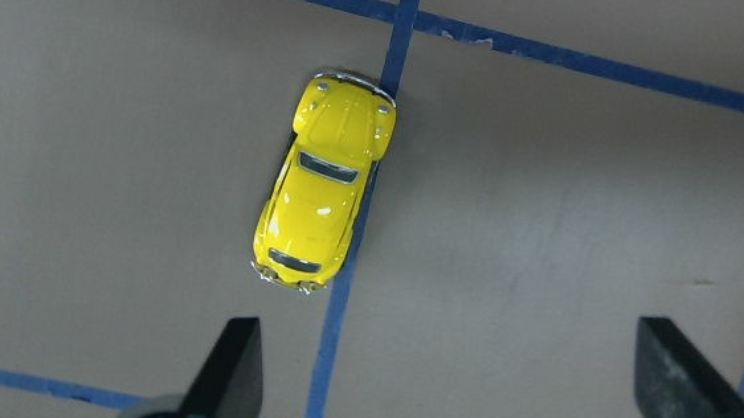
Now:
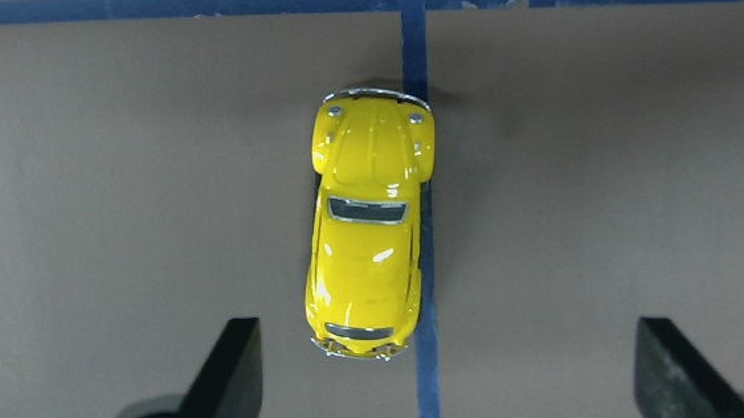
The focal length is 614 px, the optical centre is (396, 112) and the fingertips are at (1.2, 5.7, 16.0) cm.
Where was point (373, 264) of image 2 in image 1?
[321, 211]
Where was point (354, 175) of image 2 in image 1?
[324, 139]
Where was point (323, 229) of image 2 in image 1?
[289, 175]
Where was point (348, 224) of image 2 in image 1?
[310, 174]
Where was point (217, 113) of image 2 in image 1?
[228, 61]
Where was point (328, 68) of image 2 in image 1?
[325, 52]
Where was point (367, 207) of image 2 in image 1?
[328, 166]
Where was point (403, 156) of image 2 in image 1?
[365, 136]
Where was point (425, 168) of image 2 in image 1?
[379, 150]
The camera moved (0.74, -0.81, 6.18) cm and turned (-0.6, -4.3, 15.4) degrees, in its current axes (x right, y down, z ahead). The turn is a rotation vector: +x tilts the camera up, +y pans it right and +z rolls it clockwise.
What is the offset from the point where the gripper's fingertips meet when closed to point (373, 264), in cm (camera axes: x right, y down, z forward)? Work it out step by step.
In image 1: (321, 211)
Lens distortion: small
Without the rotation = (321, 211) rotated by (0.6, 4.3, -15.4) degrees = (395, 214)
Parallax in y = 214 − 264 = -50 px
Pixels from centre = 214 − 112 = 102 px
Depth = (focal length × move down − pixels from centre × move ahead) / parallax = (614 × (-0.81) − 102 × 6.18) / (-50) = (-497.34 − 630.36) / (-50) = -1127.7 / (-50) = 22.6 cm
Right of the camera = (x − centre x) × depth / focal length = (373 − 396) × 22.6 / 614 = -0.8 cm
Down from the camera = (y − centre y) × depth / focal length = (264 − 112) × 22.6 / 614 = 5.6 cm
From the fingertips = (right, down, depth) − fingertips = (-0.8, 5.6, 22.6) − (1.2, 5.7, 16.0) = (-2.0, -0.1, 6.6) cm
If I closed now, would that point be between the fingertips? no
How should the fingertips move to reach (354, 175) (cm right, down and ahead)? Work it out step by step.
In image 1: (324, 139)
Lens distortion: small
Without the rotation = (324, 139) rotated by (0.6, 4.3, -15.4) degrees = (379, 144)
Parallax in y = 144 − 175 = -31 px
Pixels from centre = 144 − 112 = 32 px
Depth = (focal length × move down − pixels from centre × move ahead) / parallax = (614 × (-0.81) − 32 × 6.18) / (-31) = (-497.34 − 197.76) / (-31) = -695.1 / (-31) = 22.4 cm
Right of the camera = (x − centre x) × depth / focal length = (354 − 396) × 22.4 / 614 = -1.5 cm
Down from the camera = (y − centre y) × depth / focal length = (175 − 112) × 22.4 / 614 = 2.3 cm
From the fingertips = (right, down, depth) − fingertips = (-1.5, 2.3, 22.4) − (1.2, 5.7, 16.0) = (-2.7, -3.4, 6.4) cm
If I closed now, would that point be between the fingertips? no
